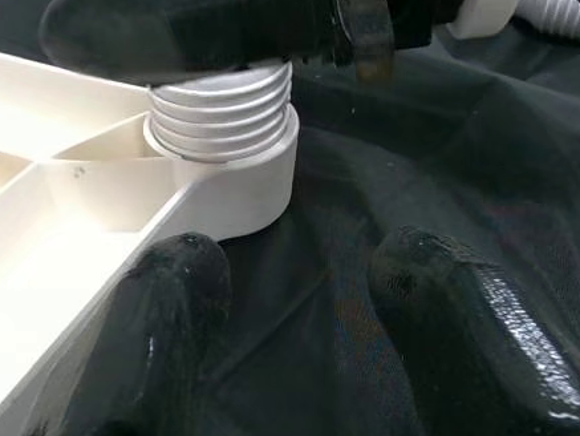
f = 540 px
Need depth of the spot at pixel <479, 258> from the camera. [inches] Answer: 3.2 in.
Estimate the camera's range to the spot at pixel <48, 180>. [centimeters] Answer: 18.2 cm.
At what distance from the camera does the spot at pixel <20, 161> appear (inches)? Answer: 7.3 in.
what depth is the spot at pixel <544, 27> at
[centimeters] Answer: 30.7 cm.
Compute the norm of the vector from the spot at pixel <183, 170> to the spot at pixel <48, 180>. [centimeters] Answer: 5.0 cm.
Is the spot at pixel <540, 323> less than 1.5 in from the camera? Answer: No.
